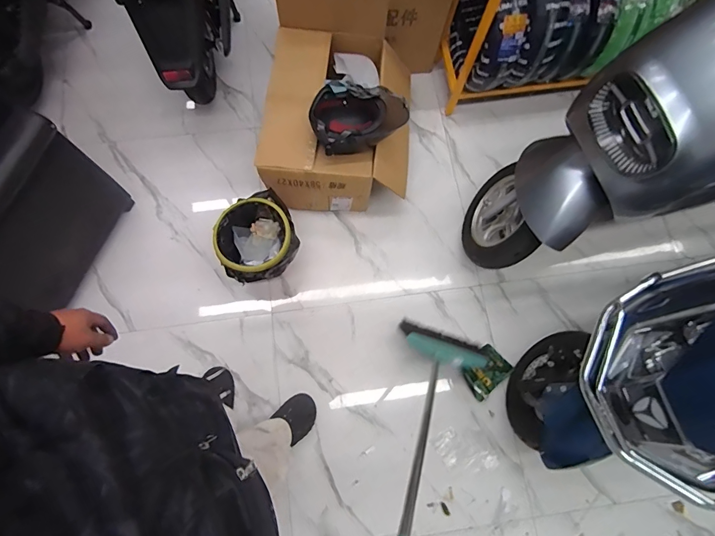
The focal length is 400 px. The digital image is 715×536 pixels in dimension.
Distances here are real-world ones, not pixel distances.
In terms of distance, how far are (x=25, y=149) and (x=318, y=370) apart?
1.07 metres

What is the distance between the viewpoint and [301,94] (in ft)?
4.43

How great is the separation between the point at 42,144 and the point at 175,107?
1.996ft

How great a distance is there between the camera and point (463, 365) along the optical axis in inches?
48.90

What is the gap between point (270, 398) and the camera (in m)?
1.37

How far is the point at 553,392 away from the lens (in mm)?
1090

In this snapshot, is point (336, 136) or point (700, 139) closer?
point (700, 139)

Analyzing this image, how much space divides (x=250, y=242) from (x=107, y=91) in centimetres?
93.3

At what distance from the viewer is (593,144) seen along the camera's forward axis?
1.06 meters

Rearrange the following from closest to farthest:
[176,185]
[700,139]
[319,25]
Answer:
1. [700,139]
2. [319,25]
3. [176,185]

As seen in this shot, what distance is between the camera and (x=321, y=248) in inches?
57.65

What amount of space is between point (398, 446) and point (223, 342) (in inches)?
27.48

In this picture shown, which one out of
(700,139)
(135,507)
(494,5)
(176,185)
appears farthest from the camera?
(176,185)

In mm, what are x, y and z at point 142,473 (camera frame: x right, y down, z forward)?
(-178, 170, 321)

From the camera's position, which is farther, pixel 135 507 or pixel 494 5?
pixel 494 5

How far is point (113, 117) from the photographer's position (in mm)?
1565

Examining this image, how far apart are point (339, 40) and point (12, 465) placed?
4.937 ft

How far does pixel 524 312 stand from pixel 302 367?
32.14 inches

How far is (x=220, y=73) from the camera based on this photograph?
1625mm

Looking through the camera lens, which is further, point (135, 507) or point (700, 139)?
point (700, 139)

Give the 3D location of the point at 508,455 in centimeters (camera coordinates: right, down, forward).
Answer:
(49.6, 62.1, 132.1)

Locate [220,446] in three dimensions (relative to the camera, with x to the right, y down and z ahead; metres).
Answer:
(-0.164, 0.212, 0.463)

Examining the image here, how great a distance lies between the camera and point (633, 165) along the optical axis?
94.5 cm
